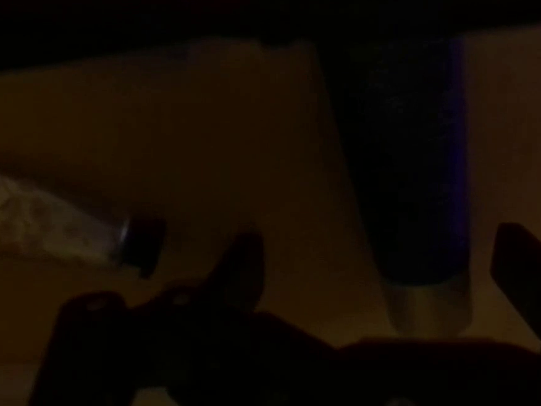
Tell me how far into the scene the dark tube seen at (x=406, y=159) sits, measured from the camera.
13.3 cm
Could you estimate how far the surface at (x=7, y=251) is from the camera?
13.7 cm
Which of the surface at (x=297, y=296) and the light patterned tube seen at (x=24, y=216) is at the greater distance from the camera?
the surface at (x=297, y=296)
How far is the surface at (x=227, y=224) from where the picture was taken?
15.7 cm
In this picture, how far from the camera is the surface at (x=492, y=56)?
14.6 cm
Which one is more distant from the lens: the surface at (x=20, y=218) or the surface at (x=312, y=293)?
the surface at (x=312, y=293)
